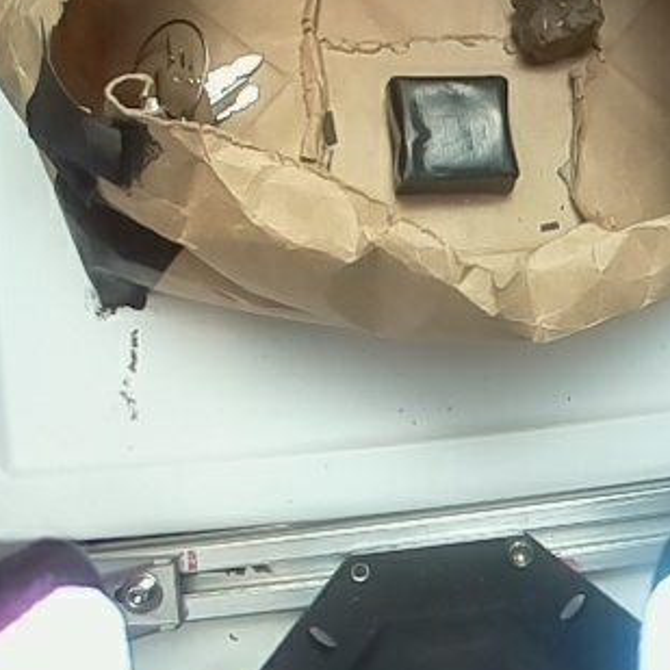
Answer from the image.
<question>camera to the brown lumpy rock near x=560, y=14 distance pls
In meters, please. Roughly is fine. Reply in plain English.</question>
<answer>Measured from the camera, the brown lumpy rock near x=560, y=14 is 0.27 m away.</answer>
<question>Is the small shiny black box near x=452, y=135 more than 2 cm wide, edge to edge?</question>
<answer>Yep.</answer>
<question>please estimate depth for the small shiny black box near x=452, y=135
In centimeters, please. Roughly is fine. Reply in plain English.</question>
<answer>The small shiny black box near x=452, y=135 sits 28 cm from the camera.</answer>
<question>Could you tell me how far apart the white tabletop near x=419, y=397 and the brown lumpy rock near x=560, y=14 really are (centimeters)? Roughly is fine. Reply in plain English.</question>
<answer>Going straight from the white tabletop near x=419, y=397 to the brown lumpy rock near x=560, y=14 covers 16 cm.</answer>
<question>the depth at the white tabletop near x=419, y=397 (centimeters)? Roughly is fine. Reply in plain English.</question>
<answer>The white tabletop near x=419, y=397 is at a depth of 29 cm.</answer>
